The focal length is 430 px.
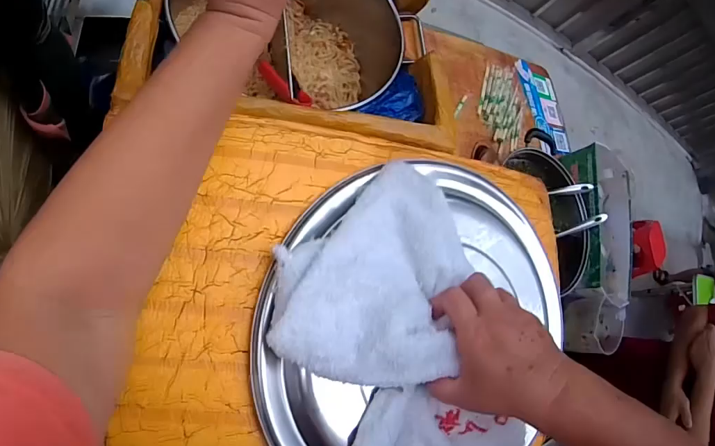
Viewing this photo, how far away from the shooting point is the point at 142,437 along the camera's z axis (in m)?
0.282

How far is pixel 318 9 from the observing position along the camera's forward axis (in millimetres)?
796

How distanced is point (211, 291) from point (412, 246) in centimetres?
17.4

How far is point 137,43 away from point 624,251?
1.105m

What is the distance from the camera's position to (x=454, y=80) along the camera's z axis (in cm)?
99.3

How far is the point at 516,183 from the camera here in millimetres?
503

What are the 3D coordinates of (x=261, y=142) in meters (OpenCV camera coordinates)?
(-0.085, -0.073, 0.373)

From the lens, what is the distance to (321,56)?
726mm

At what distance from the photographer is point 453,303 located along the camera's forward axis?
1.110 feet

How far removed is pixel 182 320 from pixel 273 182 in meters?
0.142

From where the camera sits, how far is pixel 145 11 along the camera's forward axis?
419 mm

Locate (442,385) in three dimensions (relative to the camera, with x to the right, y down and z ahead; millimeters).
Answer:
(75, 130, 330)

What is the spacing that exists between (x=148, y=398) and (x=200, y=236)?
14.3cm

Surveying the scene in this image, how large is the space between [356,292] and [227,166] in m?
0.154

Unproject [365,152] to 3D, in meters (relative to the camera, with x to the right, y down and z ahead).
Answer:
(0.009, -0.068, 0.414)

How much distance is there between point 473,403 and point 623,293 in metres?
0.840

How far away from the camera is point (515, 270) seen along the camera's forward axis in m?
0.430

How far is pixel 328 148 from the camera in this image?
0.398 m
